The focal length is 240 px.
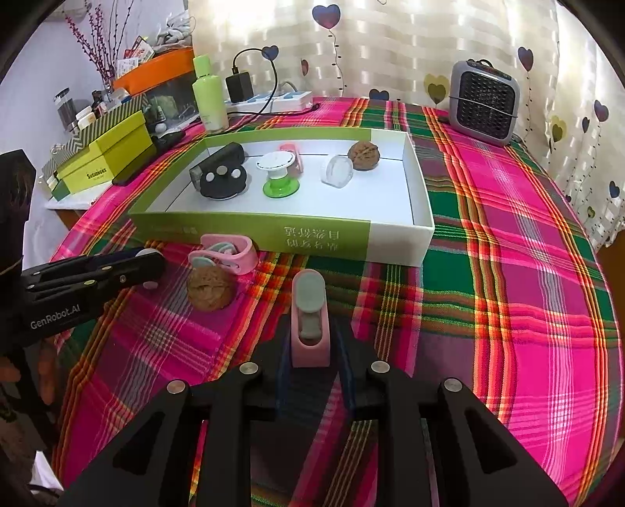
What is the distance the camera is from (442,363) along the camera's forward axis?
0.106 m

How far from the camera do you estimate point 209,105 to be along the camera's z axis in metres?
0.319

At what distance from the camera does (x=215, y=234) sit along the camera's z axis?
16.1 centimetres

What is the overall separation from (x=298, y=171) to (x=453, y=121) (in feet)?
0.949

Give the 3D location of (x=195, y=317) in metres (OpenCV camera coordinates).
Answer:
(-0.075, 0.036, 0.140)

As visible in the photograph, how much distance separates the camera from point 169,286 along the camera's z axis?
0.158 m

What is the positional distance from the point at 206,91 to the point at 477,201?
1.375 feet

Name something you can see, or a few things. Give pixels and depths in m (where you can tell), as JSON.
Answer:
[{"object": "lime box", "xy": [106, 160]}, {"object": "grey heater", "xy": [482, 103], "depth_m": 0.234}]

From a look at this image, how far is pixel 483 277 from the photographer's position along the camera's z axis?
0.440 ft

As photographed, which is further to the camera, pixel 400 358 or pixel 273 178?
pixel 273 178

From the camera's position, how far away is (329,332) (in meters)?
0.108

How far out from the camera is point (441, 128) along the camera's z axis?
308mm

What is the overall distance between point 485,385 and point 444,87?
55.8cm

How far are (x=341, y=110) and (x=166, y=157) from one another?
32.0cm

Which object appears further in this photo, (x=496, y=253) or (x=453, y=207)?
(x=453, y=207)

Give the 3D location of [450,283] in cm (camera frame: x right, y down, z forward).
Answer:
(9.0, 1.4, 13.5)

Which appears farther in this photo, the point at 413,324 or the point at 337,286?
the point at 337,286

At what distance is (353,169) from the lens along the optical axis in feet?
0.731
